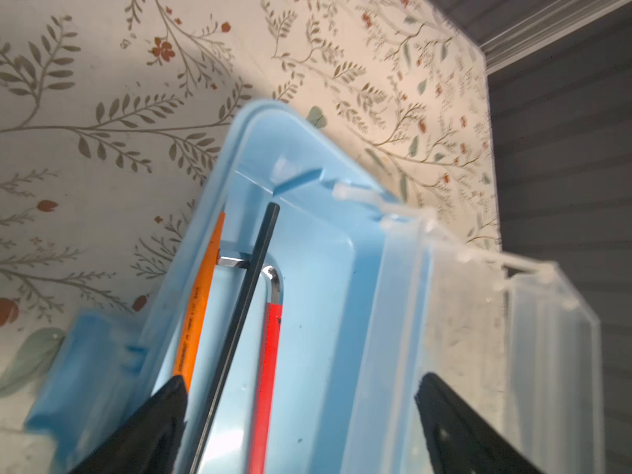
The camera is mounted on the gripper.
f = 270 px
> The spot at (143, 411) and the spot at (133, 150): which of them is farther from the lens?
Comparing the spot at (143, 411) with the spot at (133, 150), the object at greater depth is the spot at (133, 150).
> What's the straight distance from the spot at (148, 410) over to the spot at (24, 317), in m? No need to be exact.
The direct distance between the spot at (148, 410) and the spot at (24, 317) works out to 0.10 m.
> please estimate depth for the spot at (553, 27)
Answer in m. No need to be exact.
The distance between the lens and the spot at (553, 27) is 0.46 m.
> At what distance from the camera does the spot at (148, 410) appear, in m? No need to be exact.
Seen from the camera, the spot at (148, 410) lies at a depth of 0.07 m.
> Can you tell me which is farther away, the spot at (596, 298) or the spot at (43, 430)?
Comparing the spot at (596, 298) with the spot at (43, 430), the object at greater depth is the spot at (596, 298).
